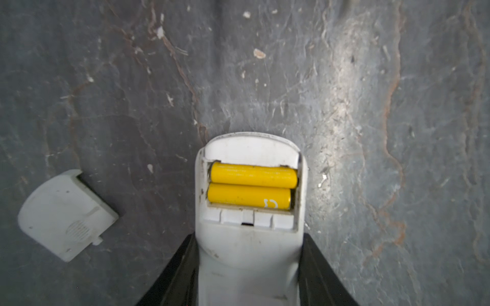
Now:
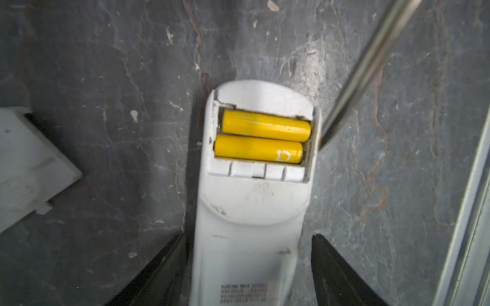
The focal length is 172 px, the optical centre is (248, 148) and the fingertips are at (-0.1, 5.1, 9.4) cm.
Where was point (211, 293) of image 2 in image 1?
out of view
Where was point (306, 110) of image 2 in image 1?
[290, 159]
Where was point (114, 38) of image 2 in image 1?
[129, 109]
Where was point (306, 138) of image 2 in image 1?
[294, 186]
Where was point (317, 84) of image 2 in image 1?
[313, 122]
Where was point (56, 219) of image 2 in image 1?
[105, 248]
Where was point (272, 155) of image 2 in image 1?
[260, 203]
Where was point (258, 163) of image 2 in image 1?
[247, 211]
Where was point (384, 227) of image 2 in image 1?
[404, 263]
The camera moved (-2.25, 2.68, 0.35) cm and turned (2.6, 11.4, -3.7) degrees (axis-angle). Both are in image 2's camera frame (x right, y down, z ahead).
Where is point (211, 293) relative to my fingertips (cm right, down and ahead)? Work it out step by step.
In image 1: out of view, so can't triangulate
Depth by eye ≈ 8.4 cm
Right of the camera ≈ -1.8 cm
Down from the camera ≈ 6.7 cm
Offset = (right, down, depth) − fingertips = (-1.8, 6.7, 8.4) − (-0.1, 5.1, 9.4) = (-1.7, 1.6, -1.0) cm
Would the fingertips close on that exact spot? yes
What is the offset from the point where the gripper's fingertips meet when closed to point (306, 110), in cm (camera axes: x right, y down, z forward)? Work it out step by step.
In image 1: (290, 159)
Lens distortion: small
Without the rotation = (290, 159) rotated by (-2.6, -11.4, 3.7) degrees = (254, 168)
Disparity in y = 168 − 110 = 58 px
Pixels from centre = 168 − 148 = 20 px
Depth = (focal length × move down − pixels from centre × move ahead) / disparity = (172 × 2.68 − 20 × 0.35) / 58 = (460.96 − 7) / 58 = 453.96 / 58 = 7.8 cm
Right of the camera = (x − centre x) × depth / focal length = (306 − 248) × 7.8 / 172 = 2.6 cm
Down from the camera = (y − centre y) × depth / focal length = (110 − 148) × 7.8 / 172 = -1.7 cm
Offset = (right, down, depth) − fingertips = (2.6, -1.7, 7.8) − (-0.1, 5.1, 9.4) = (2.7, -6.8, -1.6) cm
Would the fingertips close on that exact spot? no
